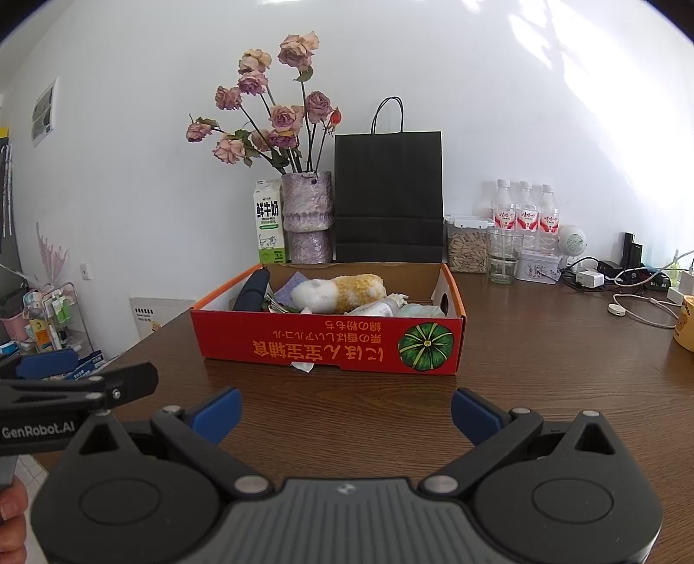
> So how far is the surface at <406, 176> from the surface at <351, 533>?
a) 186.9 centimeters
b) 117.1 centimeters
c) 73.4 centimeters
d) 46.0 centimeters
c
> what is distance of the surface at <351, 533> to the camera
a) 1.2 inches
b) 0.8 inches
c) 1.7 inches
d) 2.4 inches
c
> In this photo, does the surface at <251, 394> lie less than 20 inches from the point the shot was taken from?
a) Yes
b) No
a
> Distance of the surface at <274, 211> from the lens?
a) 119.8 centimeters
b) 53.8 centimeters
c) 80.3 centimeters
c
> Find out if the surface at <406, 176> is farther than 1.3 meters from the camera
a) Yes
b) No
b
